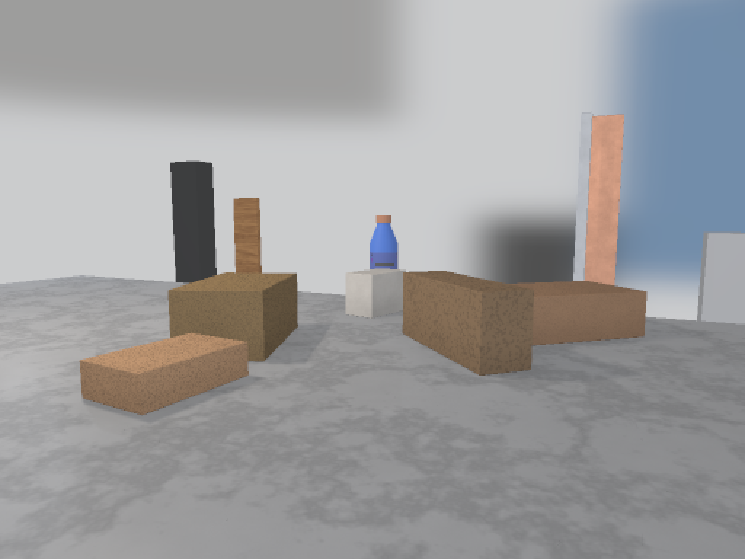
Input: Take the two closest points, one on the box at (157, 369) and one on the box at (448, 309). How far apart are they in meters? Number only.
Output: 0.230
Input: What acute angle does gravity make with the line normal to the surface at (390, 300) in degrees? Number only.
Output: 90
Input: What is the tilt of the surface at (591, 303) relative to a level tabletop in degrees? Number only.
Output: 90
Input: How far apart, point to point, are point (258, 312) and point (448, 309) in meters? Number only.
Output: 0.221
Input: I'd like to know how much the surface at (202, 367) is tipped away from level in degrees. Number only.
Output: 90
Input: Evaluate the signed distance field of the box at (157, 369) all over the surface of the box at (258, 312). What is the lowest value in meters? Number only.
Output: 0.017
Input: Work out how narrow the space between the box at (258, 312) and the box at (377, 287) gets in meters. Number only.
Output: 0.122
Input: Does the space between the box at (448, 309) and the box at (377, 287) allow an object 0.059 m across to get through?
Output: Yep
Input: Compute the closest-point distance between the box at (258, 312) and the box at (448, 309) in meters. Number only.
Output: 0.159
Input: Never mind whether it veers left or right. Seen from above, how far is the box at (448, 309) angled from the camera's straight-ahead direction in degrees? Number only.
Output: 19
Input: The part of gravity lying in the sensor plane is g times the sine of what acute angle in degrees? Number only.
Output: 83
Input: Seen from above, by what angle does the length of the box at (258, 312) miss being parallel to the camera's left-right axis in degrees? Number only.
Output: 86
